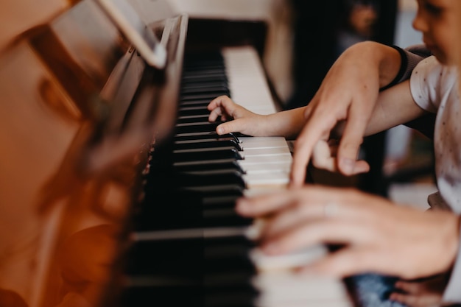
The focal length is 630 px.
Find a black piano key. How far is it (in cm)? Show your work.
Position in the image: (208, 166)
Opposite edges: (173, 166), (240, 166)
Span in pixels = 240 - 173 = 67 px
Physical span ≈ 9.0 cm
Distance from the camera = focal length × physical span / span in pixels = 630 × 9.0 / 67 = 84.6 cm
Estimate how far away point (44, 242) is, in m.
0.772
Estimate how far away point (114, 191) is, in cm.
80.2
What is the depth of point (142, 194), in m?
0.792
